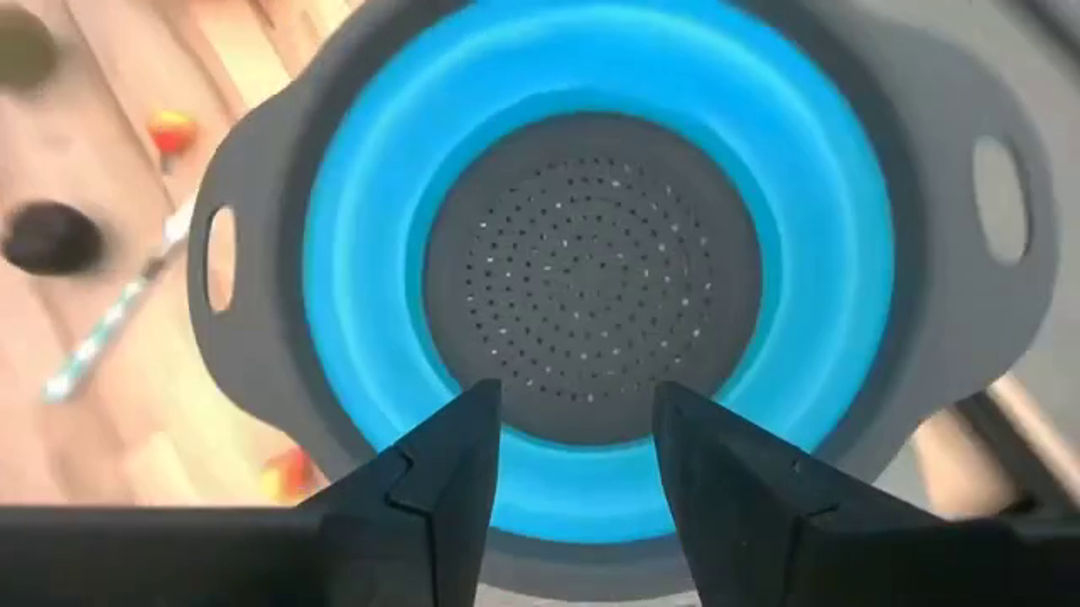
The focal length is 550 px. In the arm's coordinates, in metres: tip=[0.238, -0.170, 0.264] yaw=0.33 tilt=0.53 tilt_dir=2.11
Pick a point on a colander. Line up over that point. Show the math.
Colander: at (589, 268)
Spot straight below the gripper: (596, 398)
Error right in the picture ≈ -0.002 m
Error up in the picture ≈ 0.053 m
Picture right, in the arm's axes = (cos(yaw), sin(yaw)) = (cos(0.33), sin(0.33)) = (0.946, 0.324)
Picture up, in the arm's axes = (-sin(yaw), cos(yaw)) = (-0.324, 0.946)
Move = error right · picture right + error up · picture up = -0.002 · (0.946, 0.324) + 0.053 · (-0.324, 0.946) = (-0.019, 0.049) m
New position = tip + move = (0.238, -0.170) + (-0.019, 0.049) = (0.219, -0.121) m
Length of the move = √((-0.019)² + 0.049²) = 0.053 m
Lined up to begin with (within 0.02 m)? 0.053 ≥ 0.02, so no
